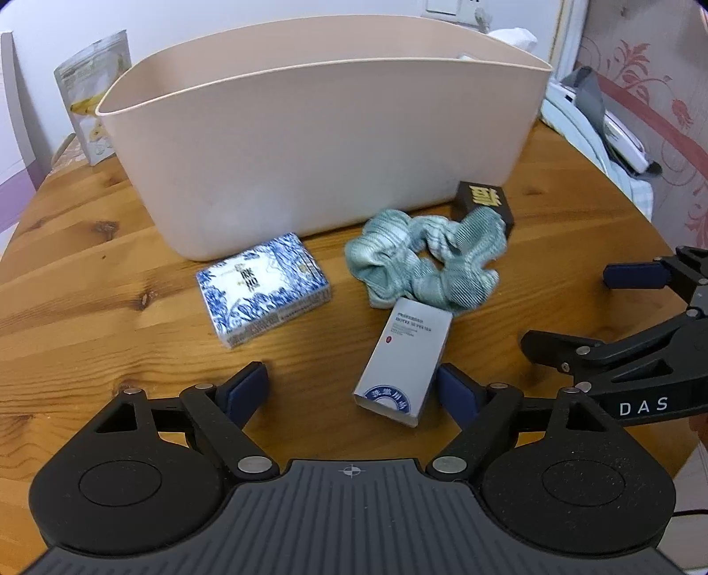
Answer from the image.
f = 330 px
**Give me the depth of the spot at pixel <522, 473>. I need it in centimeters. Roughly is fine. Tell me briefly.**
The depth of the spot at pixel <522, 473> is 5 cm.

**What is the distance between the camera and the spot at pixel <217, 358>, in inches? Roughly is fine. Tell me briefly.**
Relative to the camera, the spot at pixel <217, 358> sits at a depth of 6 in.

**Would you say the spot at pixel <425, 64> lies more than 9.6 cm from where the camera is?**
yes

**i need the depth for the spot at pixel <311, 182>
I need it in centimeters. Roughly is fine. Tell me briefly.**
The spot at pixel <311, 182> is at a depth of 17 cm.

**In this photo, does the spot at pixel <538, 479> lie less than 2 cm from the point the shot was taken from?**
no

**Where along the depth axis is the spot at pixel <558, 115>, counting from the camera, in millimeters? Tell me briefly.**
The camera is separated from the spot at pixel <558, 115> by 376 mm.

